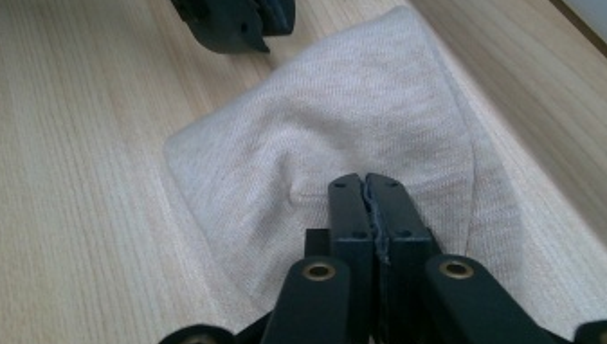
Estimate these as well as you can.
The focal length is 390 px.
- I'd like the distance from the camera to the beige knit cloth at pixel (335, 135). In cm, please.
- about 9.9 cm
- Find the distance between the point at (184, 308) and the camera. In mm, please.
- about 118 mm
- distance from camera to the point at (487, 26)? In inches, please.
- about 5.6 in
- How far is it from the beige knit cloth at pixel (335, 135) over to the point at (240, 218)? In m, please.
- about 0.034 m
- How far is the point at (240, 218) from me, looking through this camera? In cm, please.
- about 10.6 cm
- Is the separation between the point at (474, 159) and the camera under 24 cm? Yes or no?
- yes
